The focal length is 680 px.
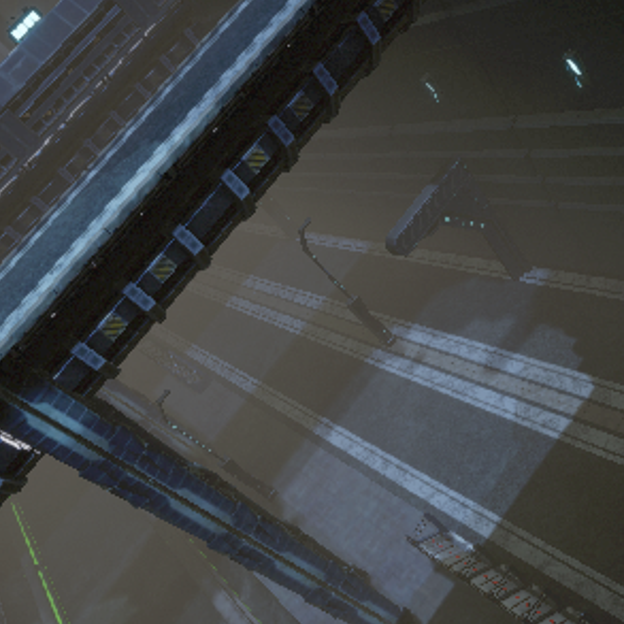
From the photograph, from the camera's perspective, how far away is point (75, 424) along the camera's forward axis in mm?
12920

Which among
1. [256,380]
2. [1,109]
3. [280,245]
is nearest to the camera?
[1,109]

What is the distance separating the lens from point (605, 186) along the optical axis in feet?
59.2

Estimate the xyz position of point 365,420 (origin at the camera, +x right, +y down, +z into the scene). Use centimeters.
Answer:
(200, 407, 2506)

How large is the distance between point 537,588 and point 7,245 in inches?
820

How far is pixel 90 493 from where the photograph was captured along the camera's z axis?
3941cm

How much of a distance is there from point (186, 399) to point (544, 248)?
67.1 feet

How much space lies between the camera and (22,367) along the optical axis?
492 inches

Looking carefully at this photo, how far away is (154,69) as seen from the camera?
2785 cm

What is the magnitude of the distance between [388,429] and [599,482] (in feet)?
29.0

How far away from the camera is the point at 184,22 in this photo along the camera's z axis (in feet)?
92.3

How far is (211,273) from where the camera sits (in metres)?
45.6

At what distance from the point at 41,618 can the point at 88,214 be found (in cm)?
2585

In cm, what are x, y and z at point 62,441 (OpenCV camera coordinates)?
(-427, 241, 1287)

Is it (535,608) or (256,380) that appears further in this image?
(256,380)

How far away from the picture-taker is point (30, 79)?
2580 cm

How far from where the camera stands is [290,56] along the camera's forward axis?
536 inches

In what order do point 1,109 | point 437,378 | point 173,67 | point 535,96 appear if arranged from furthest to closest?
point 173,67 > point 1,109 > point 437,378 > point 535,96

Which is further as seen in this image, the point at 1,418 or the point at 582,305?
the point at 582,305

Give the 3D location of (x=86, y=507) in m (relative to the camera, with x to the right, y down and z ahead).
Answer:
(-11.97, 10.87, 38.53)

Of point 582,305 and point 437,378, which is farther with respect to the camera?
point 437,378

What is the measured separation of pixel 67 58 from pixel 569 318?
18.2m

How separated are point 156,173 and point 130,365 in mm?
33695
